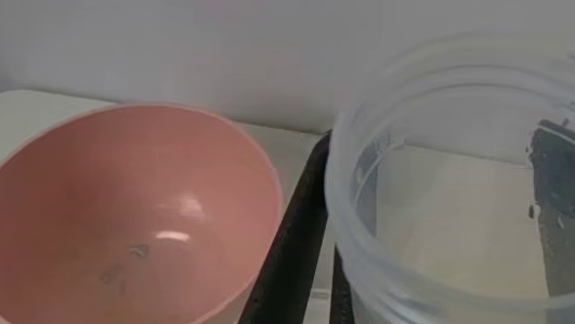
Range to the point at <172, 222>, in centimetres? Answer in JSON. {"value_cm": 42.5}
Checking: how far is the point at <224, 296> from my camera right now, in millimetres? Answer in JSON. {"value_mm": 394}
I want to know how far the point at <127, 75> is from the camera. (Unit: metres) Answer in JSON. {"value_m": 0.489}
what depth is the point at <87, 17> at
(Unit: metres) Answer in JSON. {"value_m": 0.458}
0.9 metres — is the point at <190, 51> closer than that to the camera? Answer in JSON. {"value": true}
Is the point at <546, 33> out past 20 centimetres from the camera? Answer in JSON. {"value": true}
